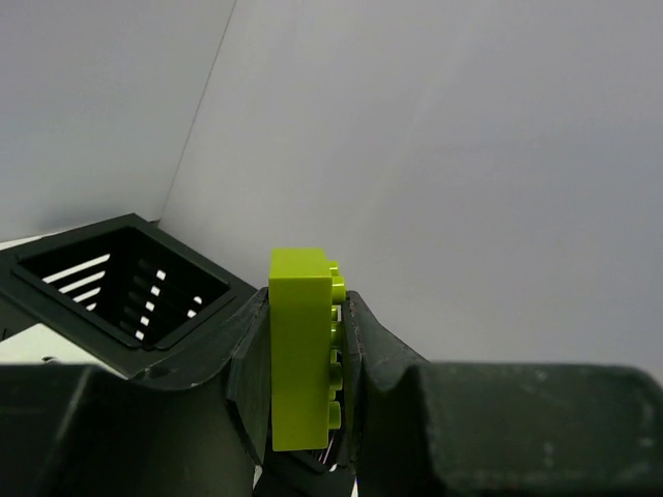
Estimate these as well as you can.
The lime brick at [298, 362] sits 5.2 inches from the camera.
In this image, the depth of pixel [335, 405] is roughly 5.4 inches.
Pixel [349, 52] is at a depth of 17.0 inches.
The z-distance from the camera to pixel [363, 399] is 2.6 inches.
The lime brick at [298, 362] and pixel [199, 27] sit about 17.2 inches from each other.
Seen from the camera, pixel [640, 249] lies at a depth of 14.9 inches.
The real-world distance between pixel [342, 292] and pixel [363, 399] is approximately 2.6 inches.
